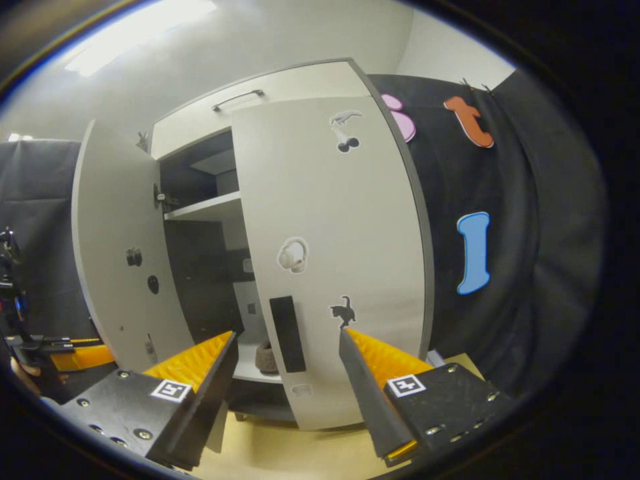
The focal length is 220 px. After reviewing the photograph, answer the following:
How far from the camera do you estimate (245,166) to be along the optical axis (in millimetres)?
341

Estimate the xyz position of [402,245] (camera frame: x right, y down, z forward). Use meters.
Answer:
(0.130, 0.009, 0.321)

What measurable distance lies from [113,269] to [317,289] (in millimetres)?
352

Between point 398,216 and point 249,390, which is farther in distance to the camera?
point 249,390

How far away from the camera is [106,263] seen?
215mm

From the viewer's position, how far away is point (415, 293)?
1.056 feet

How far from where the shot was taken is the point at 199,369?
0.259ft

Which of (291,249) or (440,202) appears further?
(440,202)

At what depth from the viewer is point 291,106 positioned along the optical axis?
329 mm

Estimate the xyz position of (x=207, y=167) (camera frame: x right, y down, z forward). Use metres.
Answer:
(-0.317, -0.245, 0.531)

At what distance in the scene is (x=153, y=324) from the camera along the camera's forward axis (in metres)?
0.29

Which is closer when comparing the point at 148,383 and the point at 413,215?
the point at 148,383

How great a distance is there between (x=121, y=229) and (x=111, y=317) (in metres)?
0.18

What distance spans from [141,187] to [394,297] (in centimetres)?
53.2

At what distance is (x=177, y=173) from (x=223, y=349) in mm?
528

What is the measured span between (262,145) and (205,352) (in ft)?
1.18

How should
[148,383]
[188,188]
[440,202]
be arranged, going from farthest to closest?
[440,202]
[188,188]
[148,383]

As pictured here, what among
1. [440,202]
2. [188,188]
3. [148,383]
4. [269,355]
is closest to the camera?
[148,383]

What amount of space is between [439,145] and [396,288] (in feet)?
1.97

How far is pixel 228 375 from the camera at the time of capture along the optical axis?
9.7 centimetres

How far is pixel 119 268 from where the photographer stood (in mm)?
242

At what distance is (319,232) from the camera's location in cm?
33.6

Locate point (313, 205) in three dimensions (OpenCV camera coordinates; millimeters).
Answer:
(-10, -61, 335)
